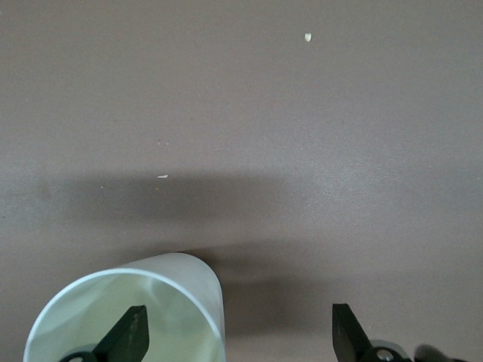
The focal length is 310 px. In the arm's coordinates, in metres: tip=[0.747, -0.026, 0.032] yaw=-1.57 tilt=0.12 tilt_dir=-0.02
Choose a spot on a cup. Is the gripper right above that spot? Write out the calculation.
Cup: pixel (179, 339)
Going straight down, the gripper lands at: (242, 290)
Gap right in the picture: about -0.040 m
Gap up in the picture: about -0.031 m
Picture right, in the arm's axes = (cos(yaw), sin(yaw)) = (cos(-1.57), sin(-1.57)) = (0.001, -1.000)
Picture up, in the arm's axes = (-sin(yaw), cos(yaw)) = (1.000, 0.001)
Move = gap right * picture right + gap up * picture up = -0.040 * (0.001, -1.000) + (-0.031) * (1.000, 0.001) = (-0.031, 0.040) m
Goal = tip + move = (0.747, -0.026) + (-0.031, 0.040) = (0.716, 0.014) m
Distance to move = sqrt((-0.031)^2 + 0.040^2) = 0.051 m
Lined up (within 0.02 m)? 0.051 >= 0.02, so no
